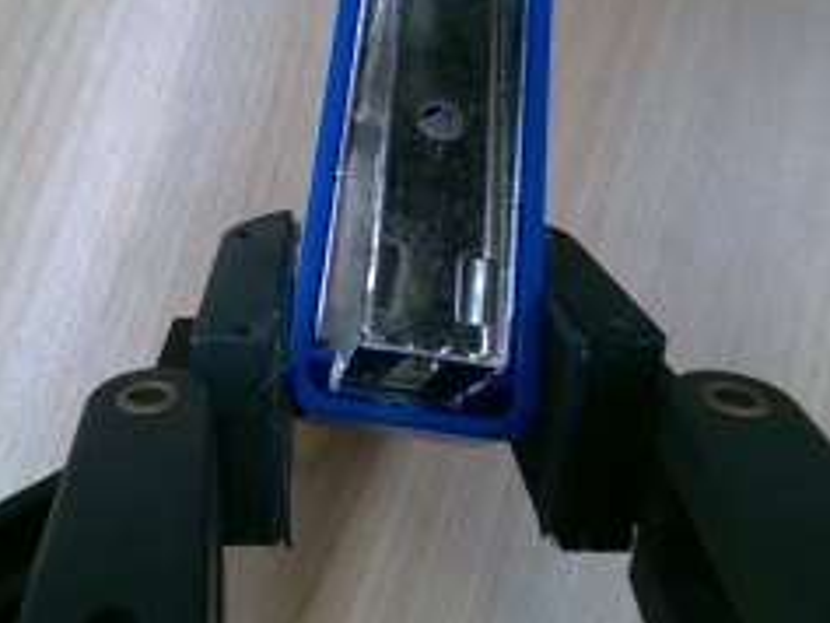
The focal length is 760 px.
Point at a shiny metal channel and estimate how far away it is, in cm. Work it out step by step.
Pixel: (422, 243)
Edges: (346, 119), (521, 128)
Size in pixels = √((521 - 346)² + (128 - 119)²) = 175 px
True size ≈ 1.9 cm
Depth = focal length × true size / size in pixels = 760 × 1.9 / 175 = 8.3 cm
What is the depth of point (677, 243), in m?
0.128
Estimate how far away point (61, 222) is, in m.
0.122
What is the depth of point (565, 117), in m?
0.131
